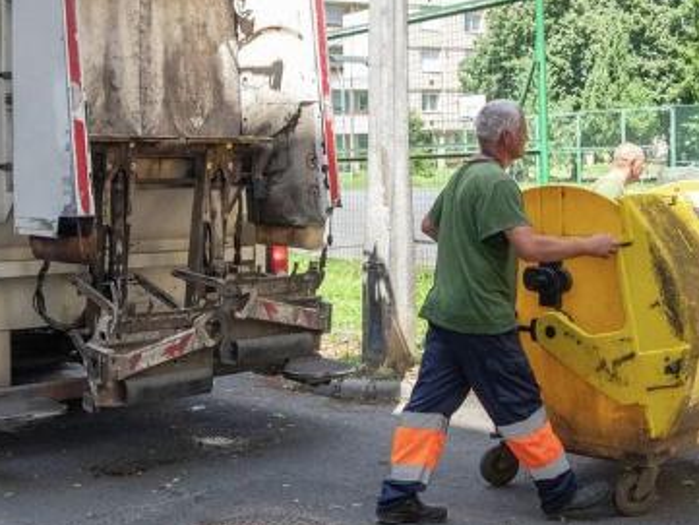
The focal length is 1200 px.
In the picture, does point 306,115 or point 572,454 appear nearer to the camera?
point 572,454

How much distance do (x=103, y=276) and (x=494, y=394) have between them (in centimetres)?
222

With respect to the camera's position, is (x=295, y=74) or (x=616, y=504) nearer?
(x=616, y=504)

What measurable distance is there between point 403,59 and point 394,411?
2.44m

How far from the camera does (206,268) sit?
6573mm

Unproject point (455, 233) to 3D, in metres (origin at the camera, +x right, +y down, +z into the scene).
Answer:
(0.44, -0.12, 5.05)

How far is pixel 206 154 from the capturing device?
6.41 m

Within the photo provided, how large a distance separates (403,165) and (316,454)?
245 cm

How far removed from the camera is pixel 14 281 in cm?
610

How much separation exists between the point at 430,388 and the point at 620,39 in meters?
42.6

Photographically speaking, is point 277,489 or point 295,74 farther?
point 295,74

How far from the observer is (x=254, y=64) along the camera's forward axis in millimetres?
6886

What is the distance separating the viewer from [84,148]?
5380 millimetres

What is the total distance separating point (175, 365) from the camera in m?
5.89

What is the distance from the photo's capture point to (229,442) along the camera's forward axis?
6733 millimetres

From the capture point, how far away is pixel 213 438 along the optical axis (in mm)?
6820

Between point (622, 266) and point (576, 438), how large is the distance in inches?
31.7

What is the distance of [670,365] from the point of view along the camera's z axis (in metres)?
4.89

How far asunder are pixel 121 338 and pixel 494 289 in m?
1.89

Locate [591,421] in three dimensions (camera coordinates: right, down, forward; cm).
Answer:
(102, 67, 516)

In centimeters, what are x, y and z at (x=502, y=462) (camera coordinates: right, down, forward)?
(71, 93, 567)
